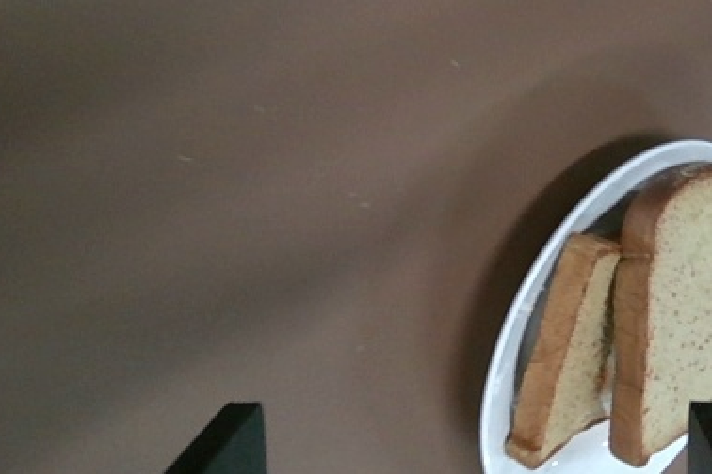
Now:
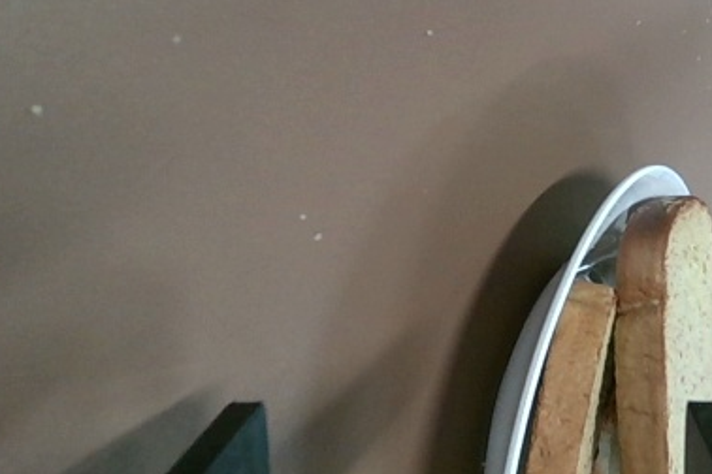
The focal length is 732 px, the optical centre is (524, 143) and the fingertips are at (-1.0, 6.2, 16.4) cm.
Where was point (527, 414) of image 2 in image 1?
[525, 322]
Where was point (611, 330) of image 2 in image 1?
[613, 270]
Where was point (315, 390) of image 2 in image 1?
[360, 305]
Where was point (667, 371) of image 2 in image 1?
[652, 307]
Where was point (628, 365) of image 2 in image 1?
[621, 298]
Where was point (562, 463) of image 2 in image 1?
[552, 358]
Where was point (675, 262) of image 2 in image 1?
[674, 224]
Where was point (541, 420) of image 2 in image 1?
[542, 327]
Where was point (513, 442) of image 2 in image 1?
[512, 339]
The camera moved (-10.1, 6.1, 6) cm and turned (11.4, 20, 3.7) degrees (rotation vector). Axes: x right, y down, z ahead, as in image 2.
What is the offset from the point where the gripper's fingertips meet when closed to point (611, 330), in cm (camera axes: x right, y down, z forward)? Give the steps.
Same point in image 1: (613, 270)
Lens distortion: small
With the camera's turn undone = (613, 270) rotated by (-11.4, -20, -3.7) degrees = (365, 435)
Shift in x = 365 - 611 = -246 px
Pixels from centre = 365 - 524 = -159 px
Depth = (focal length × move right - pixels from centre × move ahead) / shift = (732 × (-10.1) - (-159) × 6) / (-246) = (-7393.2 - (-954)) / (-246) = -6439.2 / (-246) = 26.2 cm
Right of the camera = (x - centre x) × depth / focal length = (611 - 524) × 26.2 / 732 = 3.1 cm
Down from the camera = (y - centre y) × depth / focal length = (330 - 143) × 26.2 / 732 = 6.7 cm
Offset = (right, down, depth) - fingertips = (3.1, 6.7, 26.2) - (-1.0, 6.2, 16.4) = (4.1, 0.5, 9.8) cm
Between the fingers? no
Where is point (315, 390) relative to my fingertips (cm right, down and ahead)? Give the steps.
Same point in image 1: (360, 305)
Lens distortion: small
With the camera's turn undone = (360, 305) rotated by (-11.4, -20, -3.7) degrees = (48, 533)
Shift in x = 48 - 315 = -267 px
Pixels from centre = 48 - 524 = -476 px
Depth = (focal length × move right - pixels from centre × move ahead) / shift = (732 × (-10.1) - (-476) × 6) / (-267) = (-7393.2 - (-2856)) / (-267) = -4537.2 / (-267) = 17.0 cm
Right of the camera = (x - centre x) × depth / focal length = (315 - 524) × 17.0 / 732 = -4.9 cm
Down from the camera = (y - centre y) × depth / focal length = (390 - 143) × 17.0 / 732 = 5.7 cm
Offset = (right, down, depth) - fingertips = (-4.9, 5.7, 17.0) - (-1.0, 6.2, 16.4) = (-3.9, -0.5, 0.6) cm
Between the fingers? maybe
